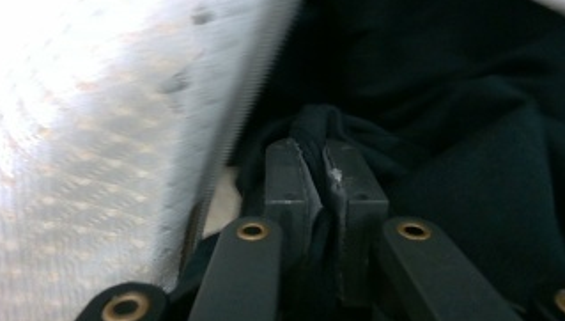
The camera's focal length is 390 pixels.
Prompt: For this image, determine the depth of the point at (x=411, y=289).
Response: About 2.4 inches.

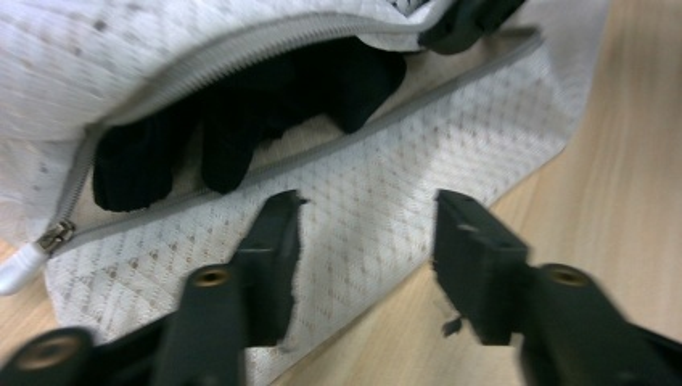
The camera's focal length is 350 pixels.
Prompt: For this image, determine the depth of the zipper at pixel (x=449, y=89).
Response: About 6.4 inches.

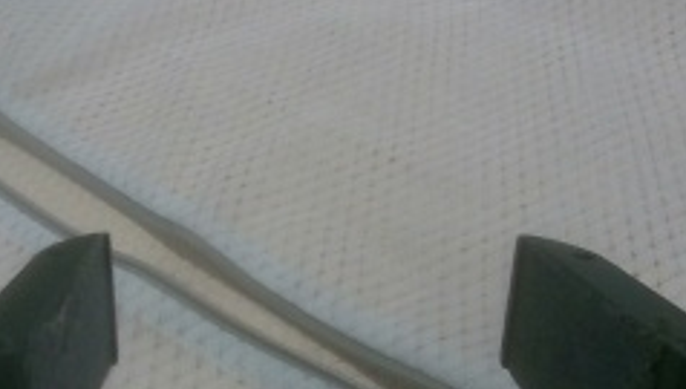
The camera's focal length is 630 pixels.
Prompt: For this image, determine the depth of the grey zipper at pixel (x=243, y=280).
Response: About 7.5 inches.

